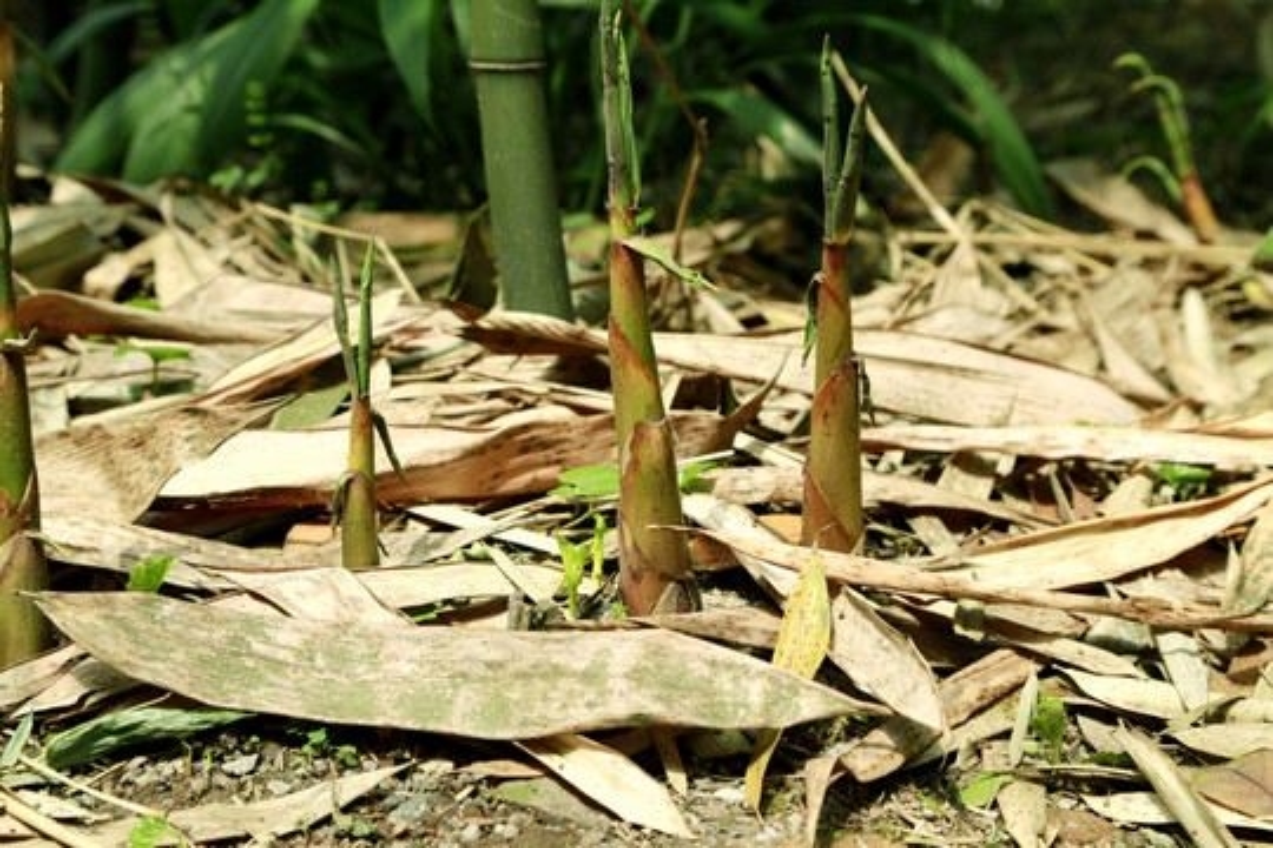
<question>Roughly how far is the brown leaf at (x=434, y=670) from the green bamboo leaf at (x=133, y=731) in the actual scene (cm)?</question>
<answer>about 11.3 cm</answer>
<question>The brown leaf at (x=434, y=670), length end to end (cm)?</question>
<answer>about 29.9 cm</answer>
